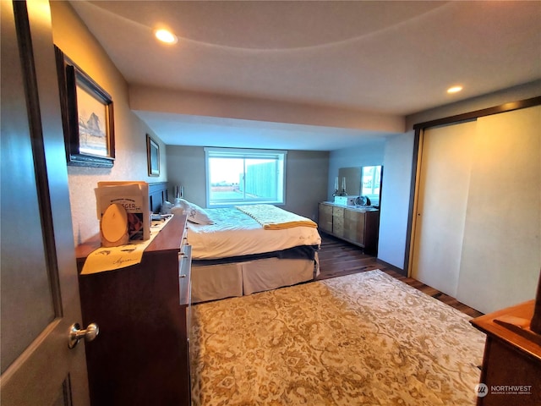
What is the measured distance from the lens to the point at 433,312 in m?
2.28

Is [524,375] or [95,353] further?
[95,353]

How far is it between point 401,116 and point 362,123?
0.70 m

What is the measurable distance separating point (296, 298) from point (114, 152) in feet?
7.38

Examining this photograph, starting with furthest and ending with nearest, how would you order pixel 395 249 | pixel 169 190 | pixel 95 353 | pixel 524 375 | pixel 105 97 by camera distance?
1. pixel 169 190
2. pixel 395 249
3. pixel 105 97
4. pixel 95 353
5. pixel 524 375

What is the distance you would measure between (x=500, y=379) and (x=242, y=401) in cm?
134

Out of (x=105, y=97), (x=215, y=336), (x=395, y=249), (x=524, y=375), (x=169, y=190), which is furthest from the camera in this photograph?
(x=169, y=190)

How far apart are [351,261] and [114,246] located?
3477 mm

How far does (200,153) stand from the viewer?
16.2 feet

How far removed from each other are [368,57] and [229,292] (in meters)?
2.60

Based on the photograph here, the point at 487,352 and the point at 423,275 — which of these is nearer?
the point at 487,352

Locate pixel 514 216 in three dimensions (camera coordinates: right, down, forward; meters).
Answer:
(2.32, 0.13, 2.05)

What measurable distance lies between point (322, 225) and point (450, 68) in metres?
4.08

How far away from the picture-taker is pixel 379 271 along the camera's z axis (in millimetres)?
3283

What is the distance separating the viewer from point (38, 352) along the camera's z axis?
1.66ft

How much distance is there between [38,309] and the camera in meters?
0.53

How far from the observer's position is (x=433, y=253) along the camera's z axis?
284cm

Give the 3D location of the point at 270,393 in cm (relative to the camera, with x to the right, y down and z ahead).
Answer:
(0, 126, 143)

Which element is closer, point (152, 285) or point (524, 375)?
point (524, 375)

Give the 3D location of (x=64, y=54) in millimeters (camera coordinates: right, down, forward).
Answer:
(-935, -674, 983)

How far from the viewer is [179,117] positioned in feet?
7.41

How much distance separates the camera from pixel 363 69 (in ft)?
5.49

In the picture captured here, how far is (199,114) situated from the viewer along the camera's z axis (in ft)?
7.23
